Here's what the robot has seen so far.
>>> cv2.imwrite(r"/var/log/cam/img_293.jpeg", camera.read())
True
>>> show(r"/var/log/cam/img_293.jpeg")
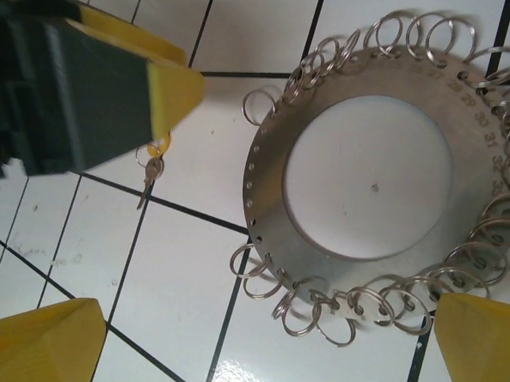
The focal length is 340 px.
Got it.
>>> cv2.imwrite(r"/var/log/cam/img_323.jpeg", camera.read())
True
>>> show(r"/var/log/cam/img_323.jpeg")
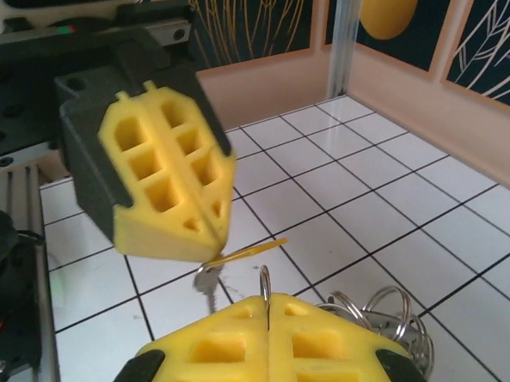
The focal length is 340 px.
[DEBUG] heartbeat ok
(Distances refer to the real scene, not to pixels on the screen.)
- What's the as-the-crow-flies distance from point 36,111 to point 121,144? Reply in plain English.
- Straight line: 37 mm.
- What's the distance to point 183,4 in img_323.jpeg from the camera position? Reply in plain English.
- The depth is 150 mm.
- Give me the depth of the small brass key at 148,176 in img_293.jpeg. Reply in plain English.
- Somewhere near 261 mm.
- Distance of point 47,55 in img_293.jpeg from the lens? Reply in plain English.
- Roughly 124 mm.
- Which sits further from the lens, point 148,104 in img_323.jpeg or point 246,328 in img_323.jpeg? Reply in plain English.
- The farther one is point 148,104 in img_323.jpeg.
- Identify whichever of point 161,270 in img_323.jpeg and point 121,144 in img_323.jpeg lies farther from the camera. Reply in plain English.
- Point 161,270 in img_323.jpeg lies farther out.
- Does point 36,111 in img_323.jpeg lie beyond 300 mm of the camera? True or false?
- false
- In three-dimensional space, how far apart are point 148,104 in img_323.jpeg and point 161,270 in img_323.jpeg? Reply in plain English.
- That's roughly 383 mm.
